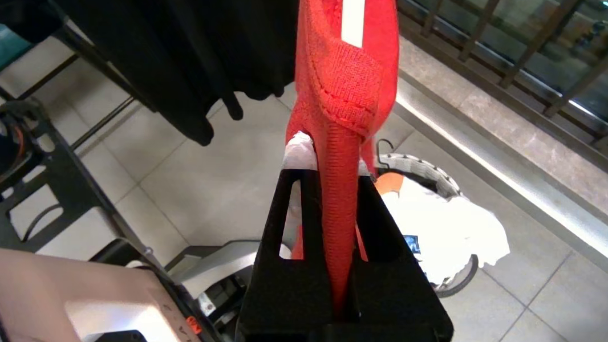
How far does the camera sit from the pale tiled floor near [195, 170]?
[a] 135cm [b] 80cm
[a]
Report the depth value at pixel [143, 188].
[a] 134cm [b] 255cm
[a]
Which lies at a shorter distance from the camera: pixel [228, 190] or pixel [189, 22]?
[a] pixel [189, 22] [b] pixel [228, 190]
[a]
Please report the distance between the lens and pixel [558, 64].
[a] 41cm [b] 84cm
[b]
